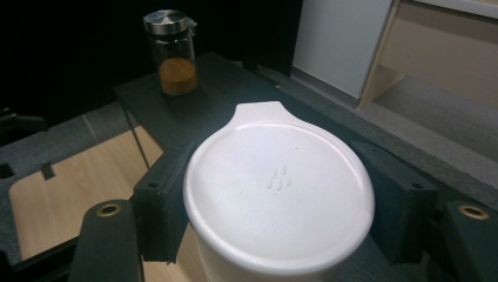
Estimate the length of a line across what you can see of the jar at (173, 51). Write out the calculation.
Physical size: about 5.9 cm
Edges: (152, 57), (193, 46)
Size in pixels = sqrt((193 - 152)^2 + (57 - 46)^2) = 42 px
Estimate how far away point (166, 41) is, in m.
0.33
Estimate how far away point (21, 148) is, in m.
1.56
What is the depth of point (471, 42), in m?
1.21
